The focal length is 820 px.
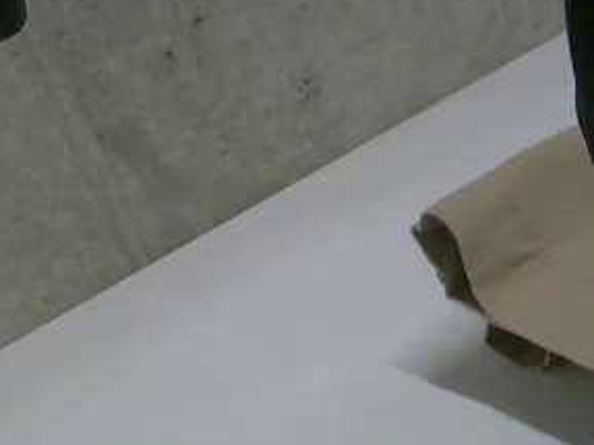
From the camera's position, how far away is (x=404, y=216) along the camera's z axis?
1.933ft

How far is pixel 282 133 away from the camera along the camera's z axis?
754mm

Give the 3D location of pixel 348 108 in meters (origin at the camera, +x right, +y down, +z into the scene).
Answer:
(0.048, -0.107, 0.786)

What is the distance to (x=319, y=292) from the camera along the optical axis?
1.705ft

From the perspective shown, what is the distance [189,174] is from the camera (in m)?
0.713

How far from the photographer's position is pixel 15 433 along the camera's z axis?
0.487 metres

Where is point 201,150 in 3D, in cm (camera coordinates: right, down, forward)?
(-8.5, -6.3, 71.7)

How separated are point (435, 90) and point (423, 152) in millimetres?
153

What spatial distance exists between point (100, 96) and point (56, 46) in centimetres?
5.2

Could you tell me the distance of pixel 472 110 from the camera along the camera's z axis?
29.96 inches

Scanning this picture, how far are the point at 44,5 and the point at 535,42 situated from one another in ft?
1.688

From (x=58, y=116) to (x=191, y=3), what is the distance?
0.153 m

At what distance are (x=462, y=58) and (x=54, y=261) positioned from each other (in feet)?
1.495

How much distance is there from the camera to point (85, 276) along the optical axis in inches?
26.50

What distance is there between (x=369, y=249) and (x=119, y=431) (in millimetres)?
211

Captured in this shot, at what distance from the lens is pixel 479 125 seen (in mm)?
716

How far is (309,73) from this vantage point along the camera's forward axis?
0.763m

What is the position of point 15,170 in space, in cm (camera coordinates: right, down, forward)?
(-22.6, -4.2, 64.0)
